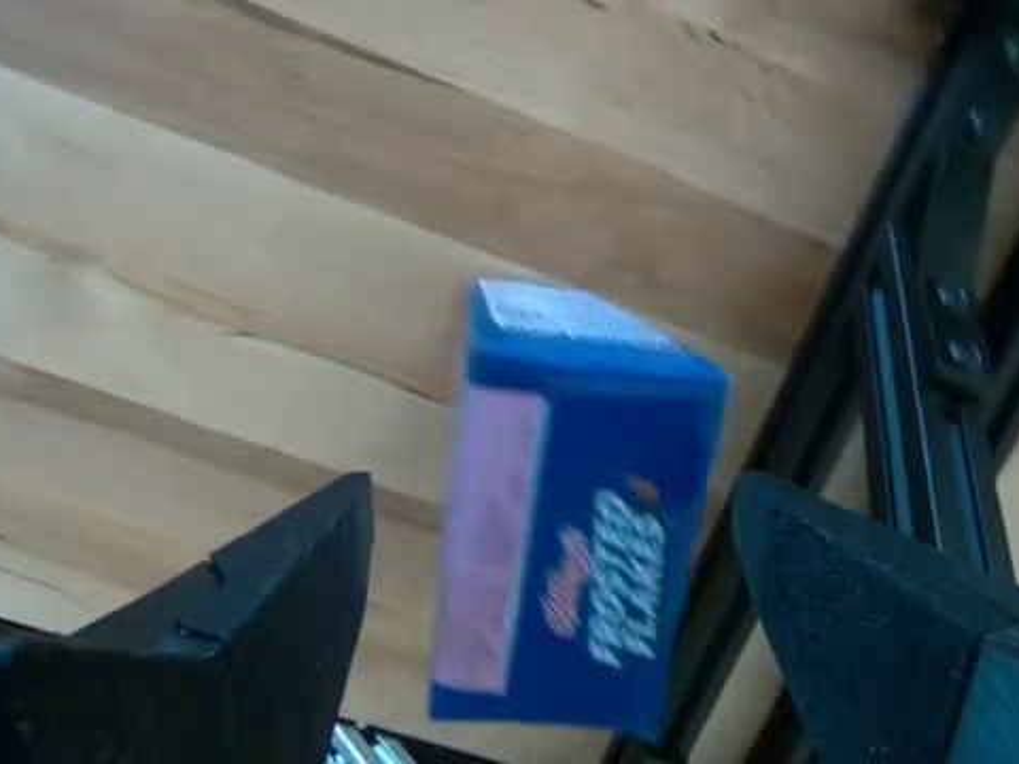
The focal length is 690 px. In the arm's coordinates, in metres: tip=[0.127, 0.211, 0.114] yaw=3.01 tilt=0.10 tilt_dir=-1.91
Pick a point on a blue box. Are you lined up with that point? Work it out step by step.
Blue box: pixel (593, 404)
Going straight down, the gripper lands at: (522, 341)
Error right in the image ≈ 0.005 m
Error up in the image ≈ 0.012 m (as if seen from straight overhead; perspective puts the point's pixel below the landing spot)
Image right, in the arm's axes = (cos(yaw), sin(yaw)) = (cos(3.01), sin(3.01)) = (-0.991, 0.131)
Image up, in the arm's axes = (-sin(yaw), cos(yaw)) = (-0.131, -0.991)
Move = error right × image right + error up × image up = 0.005 × (-0.991, 0.131) + 0.012 × (-0.131, -0.991) = (-0.007, -0.011) m
Target = tip + move = (0.127, 0.211) + (-0.007, -0.011) = (0.120, 0.200) m
Distance to move = √((-0.007)² + (-0.011)²) = 0.013 m
Lined up (within 0.02 m)? 0.013 < 0.02, so yes
